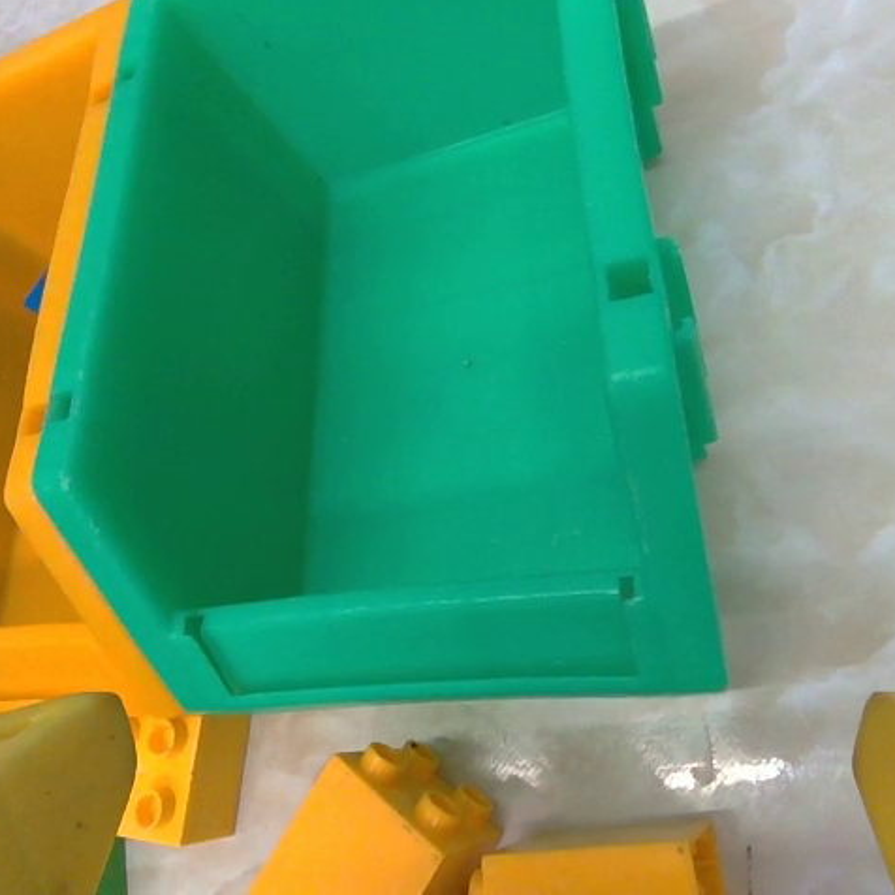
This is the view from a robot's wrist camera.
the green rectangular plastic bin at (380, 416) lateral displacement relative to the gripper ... left by 31 mm
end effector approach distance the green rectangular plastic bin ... 125 mm
